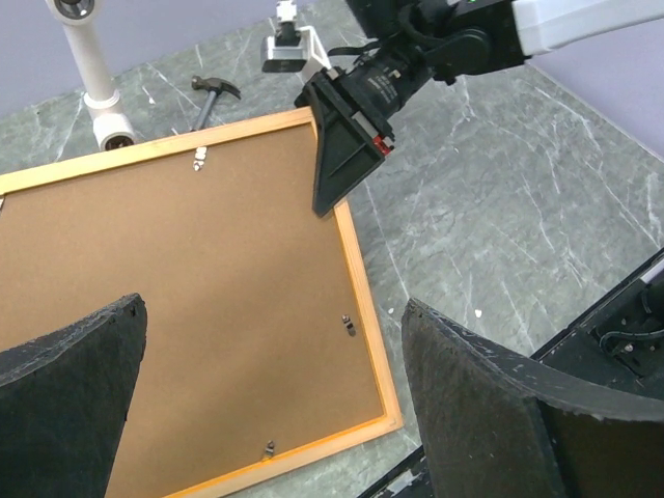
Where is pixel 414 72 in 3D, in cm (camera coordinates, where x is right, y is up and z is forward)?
(7.6, 16.4, 42.4)

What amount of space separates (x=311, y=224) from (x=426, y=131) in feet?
1.196

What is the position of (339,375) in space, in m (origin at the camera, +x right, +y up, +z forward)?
(0.007, -0.123, 0.440)

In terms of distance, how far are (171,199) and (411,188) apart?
0.367m

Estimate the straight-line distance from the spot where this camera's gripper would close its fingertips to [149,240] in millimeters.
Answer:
265

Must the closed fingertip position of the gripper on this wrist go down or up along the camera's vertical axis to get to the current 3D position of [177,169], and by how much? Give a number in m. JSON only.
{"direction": "up", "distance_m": 0.087}

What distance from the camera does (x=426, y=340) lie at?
123mm

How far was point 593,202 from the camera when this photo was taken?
668mm

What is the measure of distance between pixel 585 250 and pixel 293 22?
18.80 inches

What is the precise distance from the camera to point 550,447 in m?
0.066

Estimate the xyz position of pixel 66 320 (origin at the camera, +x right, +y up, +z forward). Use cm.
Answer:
(-22.1, -5.9, 35.4)

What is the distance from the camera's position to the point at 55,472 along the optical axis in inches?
3.41

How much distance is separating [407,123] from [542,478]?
2.253 feet

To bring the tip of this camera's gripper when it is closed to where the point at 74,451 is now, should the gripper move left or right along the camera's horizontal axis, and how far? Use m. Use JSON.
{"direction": "left", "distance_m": 0.038}

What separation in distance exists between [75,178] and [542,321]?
0.530 m

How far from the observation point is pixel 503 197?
0.655 metres

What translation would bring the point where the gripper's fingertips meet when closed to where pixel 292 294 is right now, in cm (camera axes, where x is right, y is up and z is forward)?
(-1.9, -2.4, 27.1)

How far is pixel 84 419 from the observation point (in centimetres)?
9.9

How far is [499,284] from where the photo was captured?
58.1cm

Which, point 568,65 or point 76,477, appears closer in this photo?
point 76,477

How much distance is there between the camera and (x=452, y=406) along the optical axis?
103 mm

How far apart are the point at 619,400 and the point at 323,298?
0.362 metres

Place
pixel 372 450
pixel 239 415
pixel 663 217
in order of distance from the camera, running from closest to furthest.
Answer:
pixel 239 415 < pixel 372 450 < pixel 663 217

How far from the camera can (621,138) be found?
2.442 ft

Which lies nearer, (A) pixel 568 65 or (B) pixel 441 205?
(B) pixel 441 205

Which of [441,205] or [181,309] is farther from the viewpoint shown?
[441,205]

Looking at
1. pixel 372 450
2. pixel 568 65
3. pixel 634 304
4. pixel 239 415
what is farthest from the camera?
pixel 568 65
